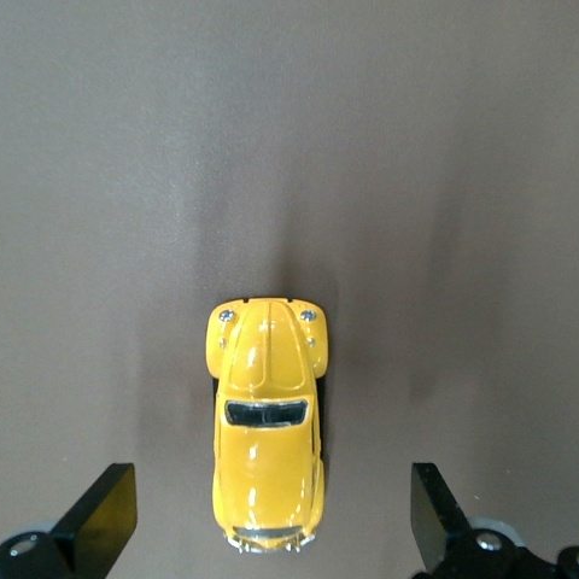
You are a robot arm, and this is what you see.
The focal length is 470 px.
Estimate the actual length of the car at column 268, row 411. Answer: At full length, the car at column 268, row 411 measures close to 10.0 centimeters.
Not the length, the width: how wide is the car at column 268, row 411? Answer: To grasp the car at column 268, row 411, the gripper must open about 4.0 centimeters.
